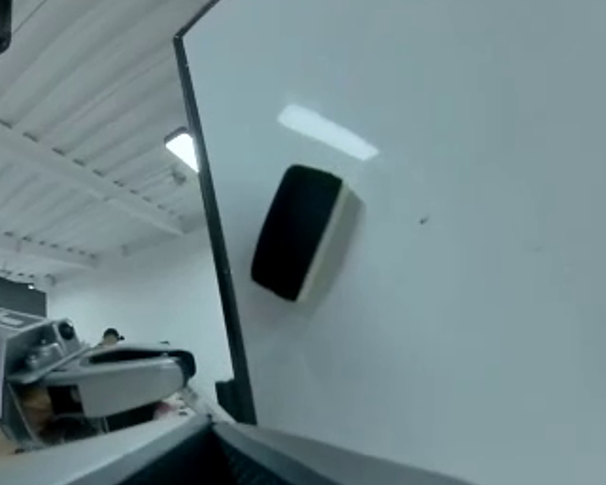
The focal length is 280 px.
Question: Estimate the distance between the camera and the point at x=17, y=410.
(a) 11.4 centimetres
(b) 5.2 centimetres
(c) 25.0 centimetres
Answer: (a)

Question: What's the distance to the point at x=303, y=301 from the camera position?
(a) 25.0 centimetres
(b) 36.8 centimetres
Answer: (a)

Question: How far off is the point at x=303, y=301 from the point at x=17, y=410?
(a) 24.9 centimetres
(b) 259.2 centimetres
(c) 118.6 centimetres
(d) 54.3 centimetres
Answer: (a)

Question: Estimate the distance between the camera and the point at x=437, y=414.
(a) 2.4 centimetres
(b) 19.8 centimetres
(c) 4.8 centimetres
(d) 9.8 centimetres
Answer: (b)

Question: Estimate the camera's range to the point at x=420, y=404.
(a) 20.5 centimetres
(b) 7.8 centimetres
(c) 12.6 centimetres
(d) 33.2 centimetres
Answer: (a)

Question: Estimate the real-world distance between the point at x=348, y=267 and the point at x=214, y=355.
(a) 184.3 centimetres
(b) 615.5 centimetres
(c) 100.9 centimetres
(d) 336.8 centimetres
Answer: (d)

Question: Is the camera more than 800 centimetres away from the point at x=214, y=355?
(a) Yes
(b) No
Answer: (b)

